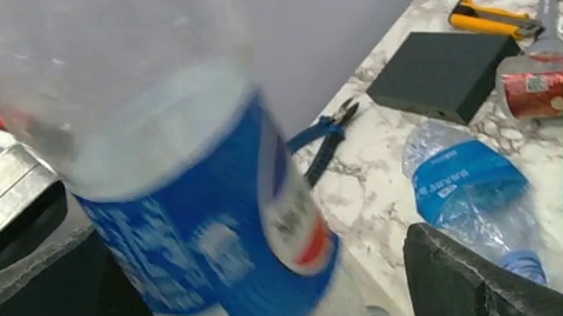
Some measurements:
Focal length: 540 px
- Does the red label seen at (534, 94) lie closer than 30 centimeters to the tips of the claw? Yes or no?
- No
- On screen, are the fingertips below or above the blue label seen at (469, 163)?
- The fingertips appear below the blue label seen at (469, 163) in the picture.
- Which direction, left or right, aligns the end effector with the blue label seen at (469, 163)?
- It's right for the blue label seen at (469, 163).
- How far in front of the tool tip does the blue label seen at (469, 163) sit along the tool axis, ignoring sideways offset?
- Approx. 0.224 meters.
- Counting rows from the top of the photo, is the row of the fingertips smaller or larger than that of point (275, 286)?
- The row number is smaller for the fingertips.
